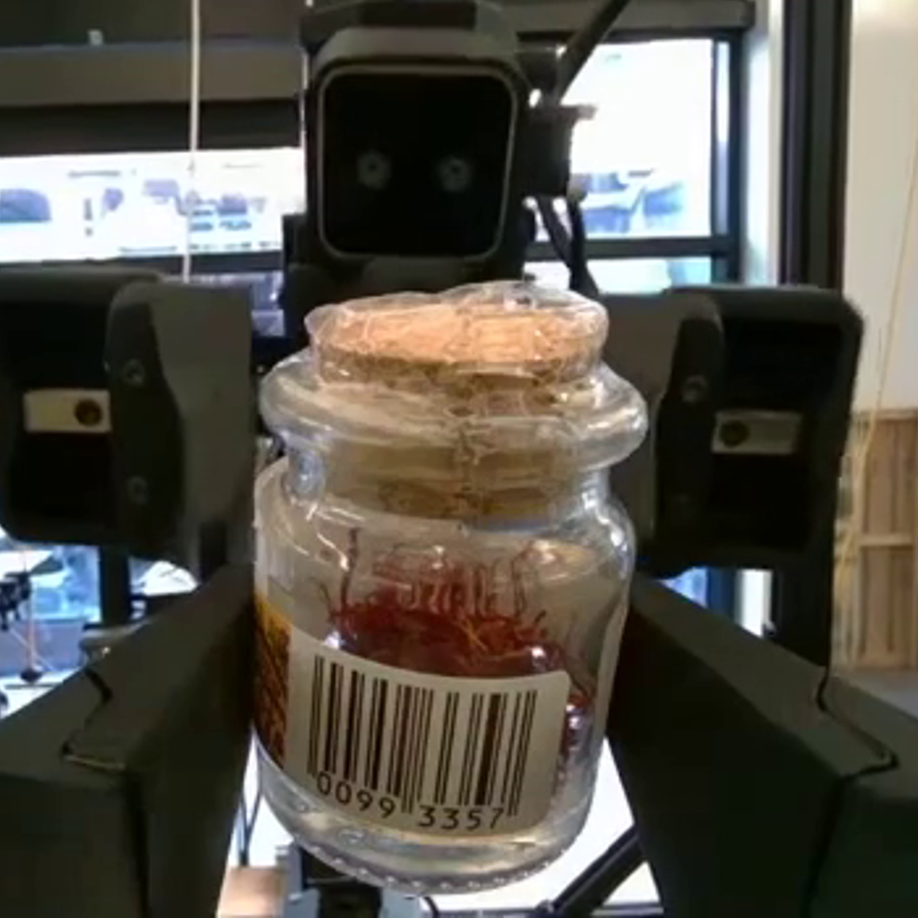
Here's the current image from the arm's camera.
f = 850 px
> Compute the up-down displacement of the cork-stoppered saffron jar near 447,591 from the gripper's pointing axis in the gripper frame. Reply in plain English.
In the gripper's frame, the cork-stoppered saffron jar near 447,591 sits relative to its pointing line, up or down, at 17 millimetres up.
